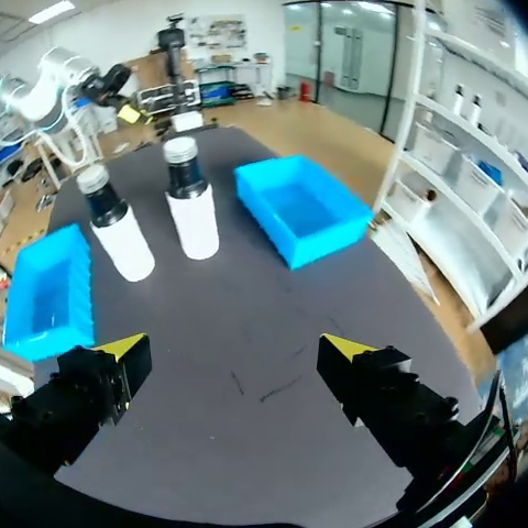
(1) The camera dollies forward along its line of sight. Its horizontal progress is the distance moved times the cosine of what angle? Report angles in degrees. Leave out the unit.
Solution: 54
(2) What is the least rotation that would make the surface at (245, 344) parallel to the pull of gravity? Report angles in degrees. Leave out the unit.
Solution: 90
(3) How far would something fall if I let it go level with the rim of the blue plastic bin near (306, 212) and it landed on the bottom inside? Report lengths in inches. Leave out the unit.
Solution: 3
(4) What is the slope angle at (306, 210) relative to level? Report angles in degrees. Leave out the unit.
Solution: 2
